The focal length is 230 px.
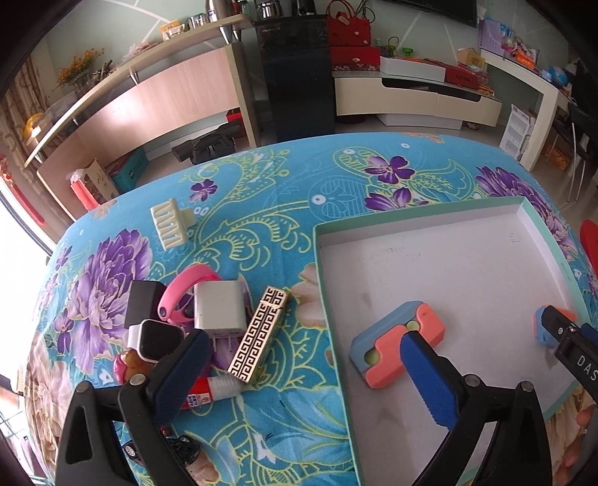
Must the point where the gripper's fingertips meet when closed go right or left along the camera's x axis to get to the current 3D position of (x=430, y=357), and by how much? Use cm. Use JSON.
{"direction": "right", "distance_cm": 5.3}

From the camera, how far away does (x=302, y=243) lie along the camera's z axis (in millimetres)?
224

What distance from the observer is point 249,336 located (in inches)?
6.61

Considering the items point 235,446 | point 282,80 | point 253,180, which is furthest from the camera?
point 282,80

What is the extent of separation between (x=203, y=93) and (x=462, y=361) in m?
1.444

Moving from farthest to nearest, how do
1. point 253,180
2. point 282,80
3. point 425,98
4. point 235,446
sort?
point 425,98 > point 282,80 > point 253,180 > point 235,446

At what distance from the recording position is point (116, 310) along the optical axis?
203 millimetres

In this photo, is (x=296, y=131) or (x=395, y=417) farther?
(x=296, y=131)

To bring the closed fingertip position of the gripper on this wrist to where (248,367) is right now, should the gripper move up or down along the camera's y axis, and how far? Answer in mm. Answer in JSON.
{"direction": "down", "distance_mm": 42}

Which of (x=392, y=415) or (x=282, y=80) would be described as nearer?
(x=392, y=415)

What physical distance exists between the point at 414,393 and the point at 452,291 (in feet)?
0.312

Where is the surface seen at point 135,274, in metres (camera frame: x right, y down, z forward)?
(-0.208, 0.014, 0.228)

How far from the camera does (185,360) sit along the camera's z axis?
0.081 meters

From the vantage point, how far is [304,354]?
168mm

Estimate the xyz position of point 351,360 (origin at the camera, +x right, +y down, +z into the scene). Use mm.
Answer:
(33, 66, 144)

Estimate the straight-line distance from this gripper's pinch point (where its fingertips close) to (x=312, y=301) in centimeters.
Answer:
6.1

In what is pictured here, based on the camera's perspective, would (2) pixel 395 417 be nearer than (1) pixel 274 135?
Yes

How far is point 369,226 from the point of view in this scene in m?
0.202

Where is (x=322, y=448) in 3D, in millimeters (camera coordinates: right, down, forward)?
(13, 132, 125)

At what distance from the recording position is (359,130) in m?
1.151

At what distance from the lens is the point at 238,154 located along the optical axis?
0.317m

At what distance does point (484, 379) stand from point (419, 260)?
0.126m

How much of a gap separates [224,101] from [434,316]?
4.533 ft

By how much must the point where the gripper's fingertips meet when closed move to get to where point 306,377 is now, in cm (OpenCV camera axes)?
(0.2, 5.1, 2.7)

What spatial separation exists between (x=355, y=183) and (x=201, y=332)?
0.230 meters

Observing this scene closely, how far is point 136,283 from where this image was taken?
184 millimetres
